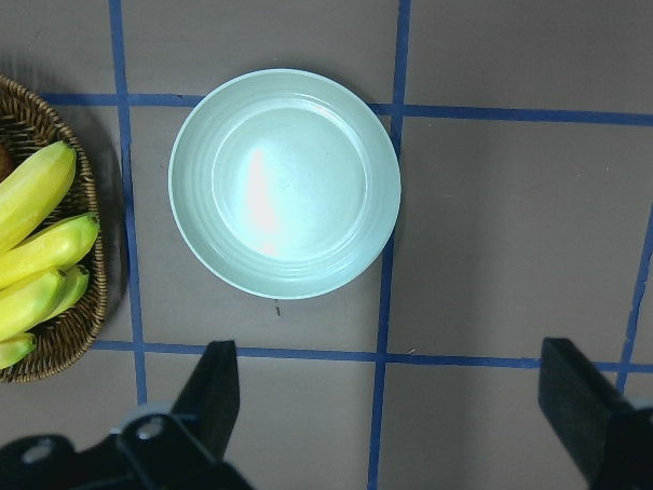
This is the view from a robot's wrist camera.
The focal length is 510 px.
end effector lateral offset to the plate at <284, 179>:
Left by 7.9 cm
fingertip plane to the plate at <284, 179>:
30.0 cm
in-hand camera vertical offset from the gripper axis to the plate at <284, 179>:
Up by 2.2 cm
